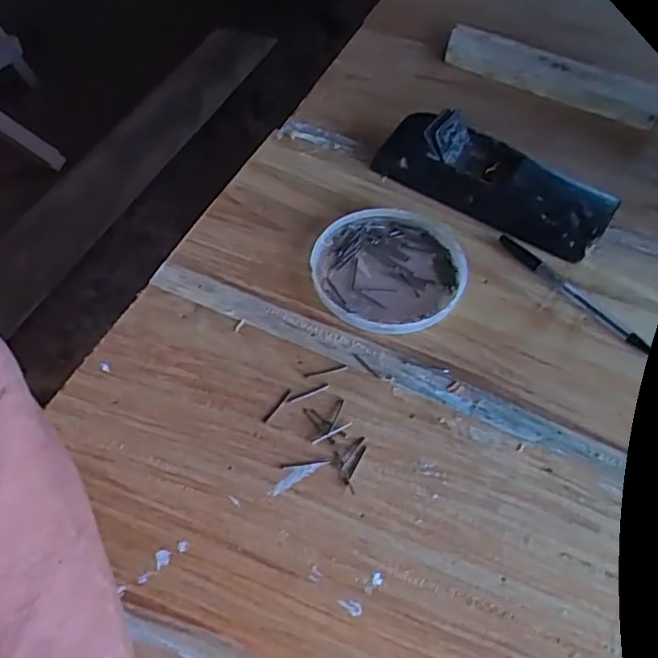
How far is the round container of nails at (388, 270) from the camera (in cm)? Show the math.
Endpoints: (310, 270), (468, 270)
Actual span: about 12.8 cm
Apparent span = 468 - 310 = 158 px
Focal length: about 620 px
Distance = focal length * actual span / apparent span = 620 * 12.8 / 158 = 50.2 cm
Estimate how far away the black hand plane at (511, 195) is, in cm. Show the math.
Endpoints: (393, 131), (605, 230)
Actual span: about 20.3 cm
Apparent span = sqrt((605 - 393)^2 + (230 - 131)^2) = 234 px
Distance = focal length * actual span / apparent span = 620 * 20.3 / 234 = 53.8 cm
